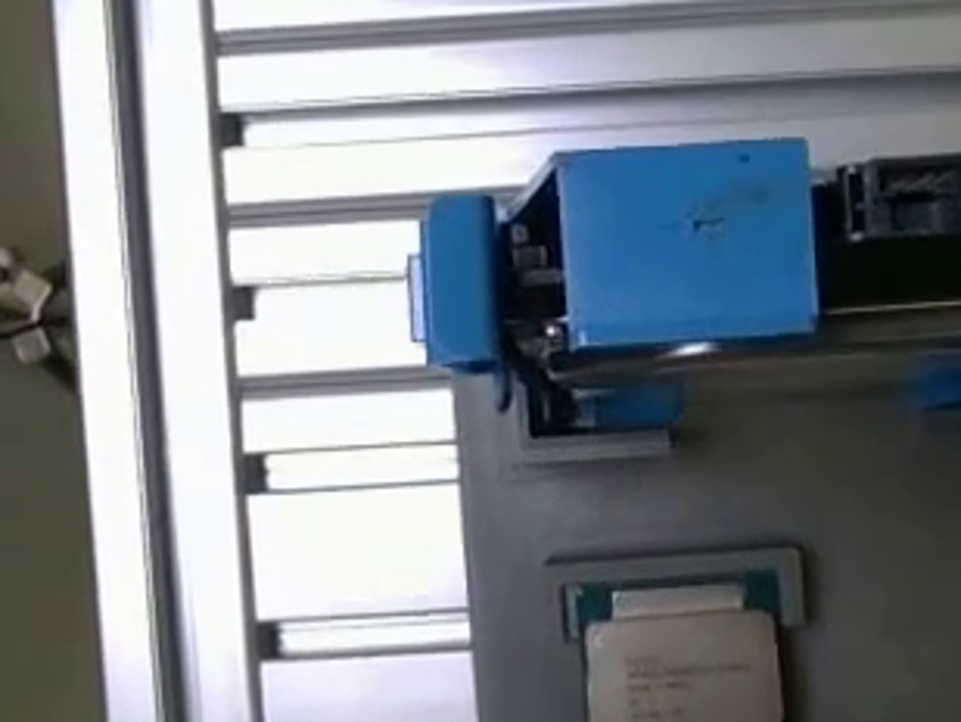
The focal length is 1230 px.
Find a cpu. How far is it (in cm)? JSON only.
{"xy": [688, 695], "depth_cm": 26.0}
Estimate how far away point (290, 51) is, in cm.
27.7
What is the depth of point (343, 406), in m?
0.28
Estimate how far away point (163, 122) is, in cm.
27.6
